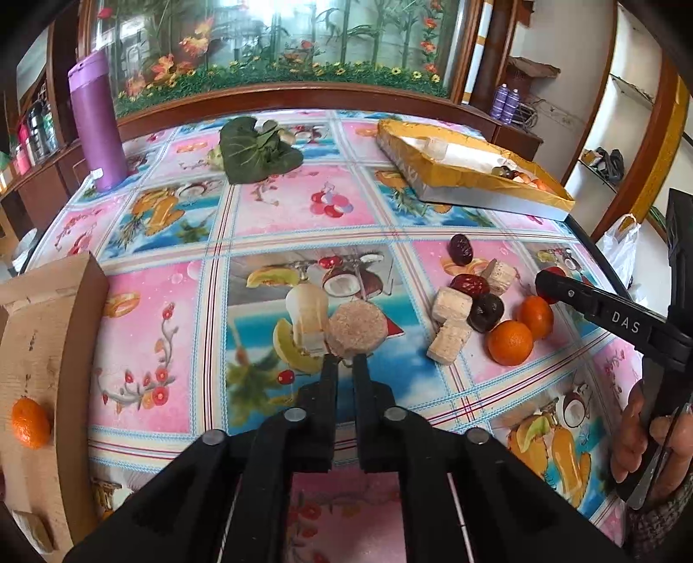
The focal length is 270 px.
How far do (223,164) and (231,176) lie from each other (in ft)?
0.06

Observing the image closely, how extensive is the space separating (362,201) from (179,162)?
0.28 meters

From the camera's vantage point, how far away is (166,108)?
0.73m

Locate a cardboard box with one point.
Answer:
[39, 346]

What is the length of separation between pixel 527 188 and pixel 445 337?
0.25m

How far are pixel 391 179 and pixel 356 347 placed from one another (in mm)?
228

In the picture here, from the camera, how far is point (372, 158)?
1.074ft

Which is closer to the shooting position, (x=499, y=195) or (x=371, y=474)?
(x=371, y=474)

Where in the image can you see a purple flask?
(98, 126)

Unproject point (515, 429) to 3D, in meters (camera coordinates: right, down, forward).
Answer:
(0.107, 0.087, 0.126)

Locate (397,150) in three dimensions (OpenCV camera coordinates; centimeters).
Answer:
(6.4, -17.3, 28.9)

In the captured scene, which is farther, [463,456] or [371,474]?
[371,474]

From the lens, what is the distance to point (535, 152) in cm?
114.2

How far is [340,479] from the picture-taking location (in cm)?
10.7

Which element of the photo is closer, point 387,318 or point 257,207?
point 387,318

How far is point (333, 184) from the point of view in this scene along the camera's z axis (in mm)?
268

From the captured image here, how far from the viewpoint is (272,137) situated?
0.26 meters

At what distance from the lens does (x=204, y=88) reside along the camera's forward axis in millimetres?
770

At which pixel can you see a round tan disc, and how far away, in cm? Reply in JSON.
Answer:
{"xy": [357, 332], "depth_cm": 13.8}

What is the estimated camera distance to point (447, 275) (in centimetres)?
20.0
